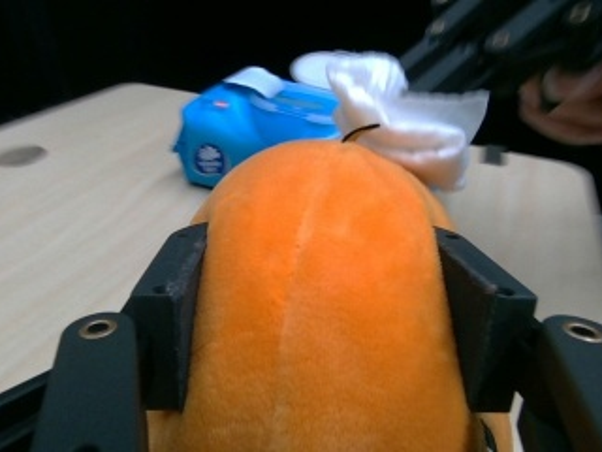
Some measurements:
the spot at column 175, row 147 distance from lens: 34.4 centimetres
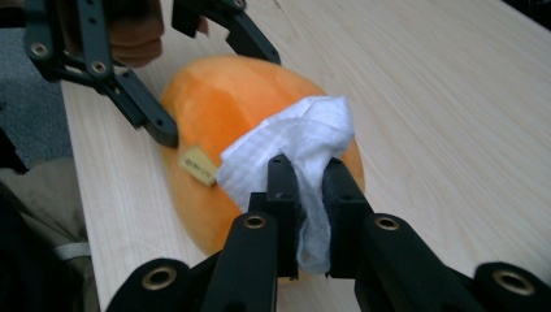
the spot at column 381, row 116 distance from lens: 28.2 centimetres
